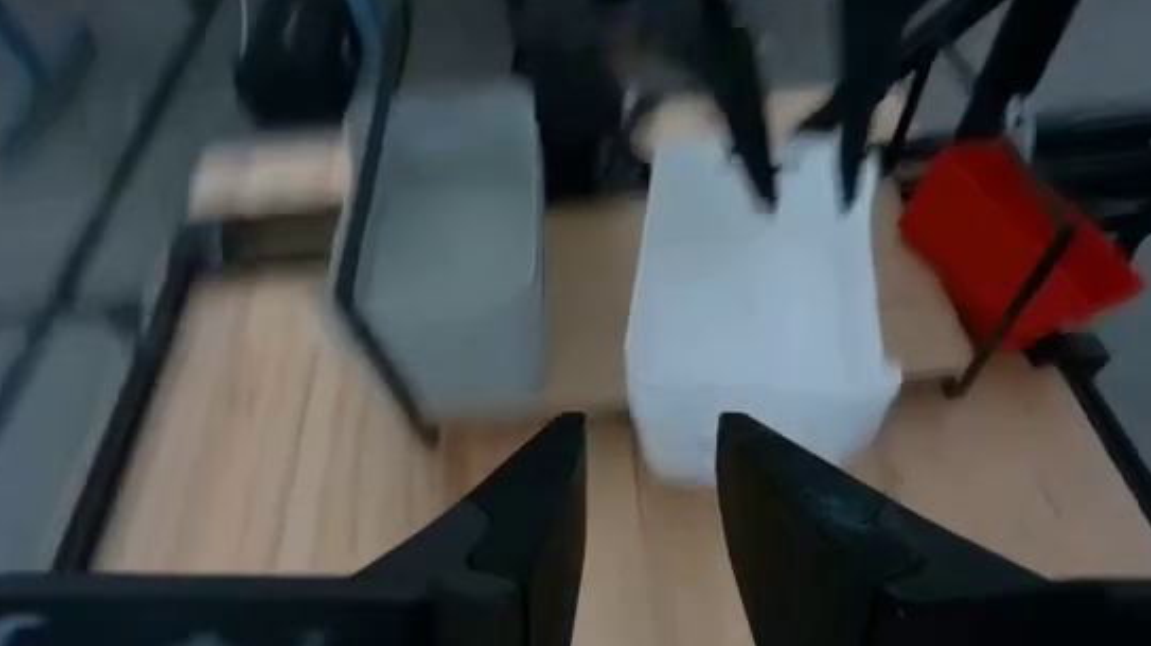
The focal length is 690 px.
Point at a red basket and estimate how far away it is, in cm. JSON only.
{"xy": [980, 225], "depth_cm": 48.4}
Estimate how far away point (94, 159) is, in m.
2.180
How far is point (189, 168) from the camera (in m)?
2.115
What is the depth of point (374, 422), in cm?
53.4
